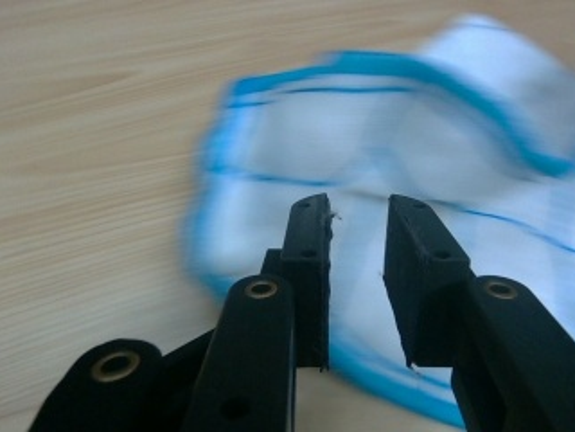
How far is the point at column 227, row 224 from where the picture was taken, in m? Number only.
0.167
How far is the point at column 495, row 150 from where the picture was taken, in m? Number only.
0.197
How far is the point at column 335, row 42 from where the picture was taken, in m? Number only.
0.244
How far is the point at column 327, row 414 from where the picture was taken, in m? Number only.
0.128
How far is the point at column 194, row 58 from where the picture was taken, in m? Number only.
0.227
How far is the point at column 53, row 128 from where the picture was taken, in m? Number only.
0.192
